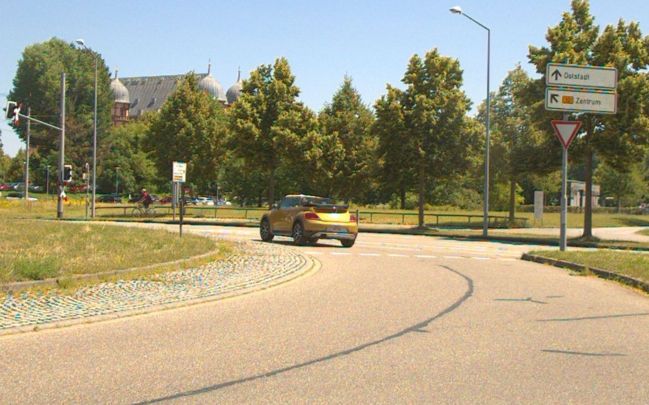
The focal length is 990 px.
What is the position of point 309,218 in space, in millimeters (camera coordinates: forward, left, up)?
(28331, 427, -427)

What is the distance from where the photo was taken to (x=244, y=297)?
1356 centimetres

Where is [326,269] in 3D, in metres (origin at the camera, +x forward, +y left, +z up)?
(19.10, -0.04, -1.23)

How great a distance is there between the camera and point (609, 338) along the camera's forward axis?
1085 centimetres

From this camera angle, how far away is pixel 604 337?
11.0 meters

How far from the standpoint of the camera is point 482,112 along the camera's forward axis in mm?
58049

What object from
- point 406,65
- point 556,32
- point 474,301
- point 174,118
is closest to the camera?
point 474,301

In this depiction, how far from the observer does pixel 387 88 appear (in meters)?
52.1

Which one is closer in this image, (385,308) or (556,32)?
(385,308)

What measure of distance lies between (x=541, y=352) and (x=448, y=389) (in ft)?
7.86

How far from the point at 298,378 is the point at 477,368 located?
1.69 meters

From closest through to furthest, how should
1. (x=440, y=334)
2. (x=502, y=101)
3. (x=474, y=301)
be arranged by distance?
(x=440, y=334) < (x=474, y=301) < (x=502, y=101)

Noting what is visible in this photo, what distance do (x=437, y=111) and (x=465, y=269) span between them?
3382 centimetres

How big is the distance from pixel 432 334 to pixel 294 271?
706 centimetres

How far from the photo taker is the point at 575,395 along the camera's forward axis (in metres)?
7.72

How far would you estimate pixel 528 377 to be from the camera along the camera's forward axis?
839 centimetres

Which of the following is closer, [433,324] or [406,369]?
[406,369]

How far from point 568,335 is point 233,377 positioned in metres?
4.61

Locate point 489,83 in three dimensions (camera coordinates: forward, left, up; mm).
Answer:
(47845, -7951, 5443)

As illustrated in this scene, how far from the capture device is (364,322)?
451 inches

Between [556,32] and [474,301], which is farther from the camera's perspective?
[556,32]

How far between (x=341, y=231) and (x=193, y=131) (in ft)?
139

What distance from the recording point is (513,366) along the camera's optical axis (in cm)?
896
